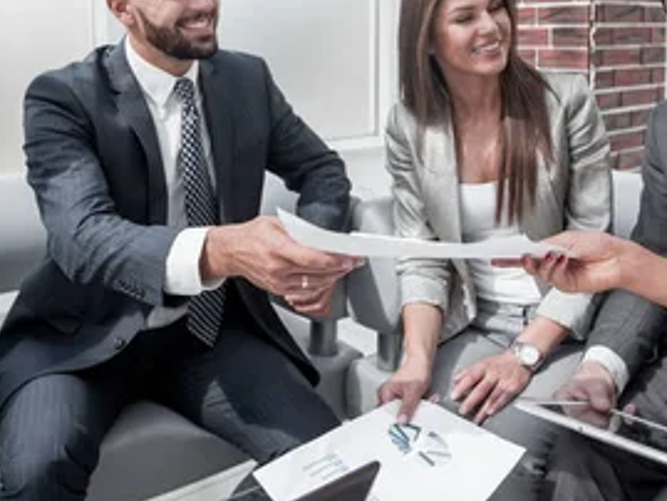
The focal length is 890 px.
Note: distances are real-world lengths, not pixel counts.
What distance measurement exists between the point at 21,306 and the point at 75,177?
34 cm

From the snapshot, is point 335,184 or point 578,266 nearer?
point 578,266

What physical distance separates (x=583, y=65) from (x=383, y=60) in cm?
104

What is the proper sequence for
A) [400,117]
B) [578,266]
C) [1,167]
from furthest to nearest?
[1,167] → [400,117] → [578,266]

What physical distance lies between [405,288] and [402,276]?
1.4 inches

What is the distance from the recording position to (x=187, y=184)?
6.64 ft

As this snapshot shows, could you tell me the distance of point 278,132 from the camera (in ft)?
7.41

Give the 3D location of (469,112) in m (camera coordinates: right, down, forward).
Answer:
(0.35, -0.35, 2.24)

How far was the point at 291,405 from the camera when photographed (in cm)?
190

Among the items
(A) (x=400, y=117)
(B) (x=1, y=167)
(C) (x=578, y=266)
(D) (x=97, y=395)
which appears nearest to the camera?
(C) (x=578, y=266)

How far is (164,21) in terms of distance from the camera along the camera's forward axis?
6.67 ft

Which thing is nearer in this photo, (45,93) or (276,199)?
(45,93)

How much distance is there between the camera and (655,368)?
1749mm

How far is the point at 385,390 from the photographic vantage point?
174cm

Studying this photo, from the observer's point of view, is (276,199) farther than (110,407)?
Yes

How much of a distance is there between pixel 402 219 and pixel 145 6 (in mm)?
777

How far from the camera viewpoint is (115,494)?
6.14 ft

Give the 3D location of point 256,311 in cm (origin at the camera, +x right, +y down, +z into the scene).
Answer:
(-18, 14, 209)

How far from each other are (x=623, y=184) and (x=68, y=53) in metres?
2.15

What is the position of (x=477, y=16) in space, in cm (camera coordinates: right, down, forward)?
(35, -57, 213)

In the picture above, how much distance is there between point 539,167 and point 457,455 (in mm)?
939

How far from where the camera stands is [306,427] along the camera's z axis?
1855 millimetres

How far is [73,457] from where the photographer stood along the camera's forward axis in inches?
67.1
